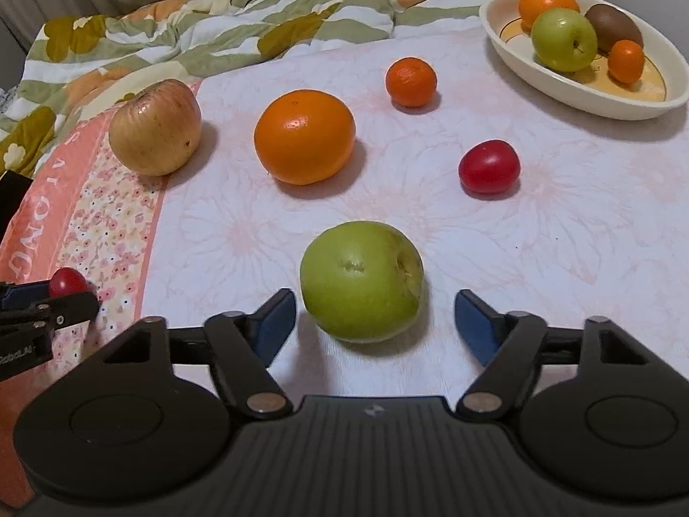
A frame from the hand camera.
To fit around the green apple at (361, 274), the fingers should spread 5 centimeters.
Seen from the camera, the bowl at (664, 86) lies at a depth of 24 centimeters.
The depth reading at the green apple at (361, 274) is 13 centimeters.
